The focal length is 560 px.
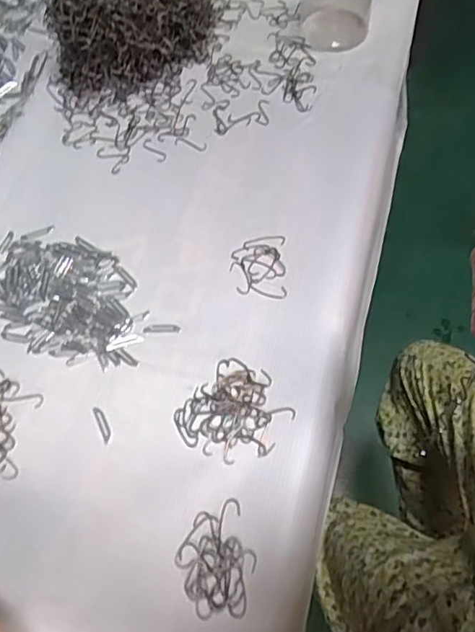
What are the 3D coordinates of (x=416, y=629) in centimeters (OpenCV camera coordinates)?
(15.0, 26.2, 46.8)

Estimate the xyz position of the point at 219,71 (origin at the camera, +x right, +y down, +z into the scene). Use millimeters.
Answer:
(-22, -293, 653)

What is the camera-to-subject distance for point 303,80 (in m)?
0.634

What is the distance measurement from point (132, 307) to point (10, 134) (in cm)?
27.4

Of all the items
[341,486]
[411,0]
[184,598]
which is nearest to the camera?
[184,598]

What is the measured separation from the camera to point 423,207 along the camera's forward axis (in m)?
1.701

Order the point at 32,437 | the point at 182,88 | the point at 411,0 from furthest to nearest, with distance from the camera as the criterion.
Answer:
the point at 411,0
the point at 182,88
the point at 32,437

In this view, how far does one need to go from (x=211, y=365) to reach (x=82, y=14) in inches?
15.86

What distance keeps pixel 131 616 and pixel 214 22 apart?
0.643m

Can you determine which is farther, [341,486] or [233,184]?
[341,486]

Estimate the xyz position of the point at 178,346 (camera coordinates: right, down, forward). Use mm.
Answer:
(-52, 27, 504)

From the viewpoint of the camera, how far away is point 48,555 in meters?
0.438

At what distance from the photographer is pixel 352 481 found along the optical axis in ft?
3.972

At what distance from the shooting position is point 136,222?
1.863 ft

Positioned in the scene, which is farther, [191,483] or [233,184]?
[233,184]

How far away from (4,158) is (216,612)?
1.650 feet

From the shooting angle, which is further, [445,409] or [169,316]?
[445,409]

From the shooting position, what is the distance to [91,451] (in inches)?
18.60

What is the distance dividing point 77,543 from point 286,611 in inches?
6.50

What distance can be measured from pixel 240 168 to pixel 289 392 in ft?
0.826

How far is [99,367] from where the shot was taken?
0.502 meters

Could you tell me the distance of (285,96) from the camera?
628 millimetres

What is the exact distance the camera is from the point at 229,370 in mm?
489
